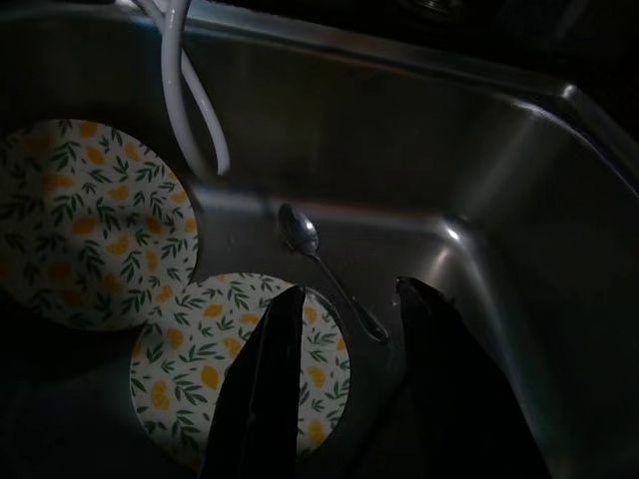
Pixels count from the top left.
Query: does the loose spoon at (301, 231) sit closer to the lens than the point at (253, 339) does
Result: no
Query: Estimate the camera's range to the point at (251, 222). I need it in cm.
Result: about 42.9 cm
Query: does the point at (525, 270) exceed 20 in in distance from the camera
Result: no
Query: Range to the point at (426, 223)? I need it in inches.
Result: about 18.7 in
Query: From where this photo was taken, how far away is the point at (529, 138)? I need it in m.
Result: about 0.398 m
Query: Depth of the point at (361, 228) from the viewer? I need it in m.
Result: about 0.457 m
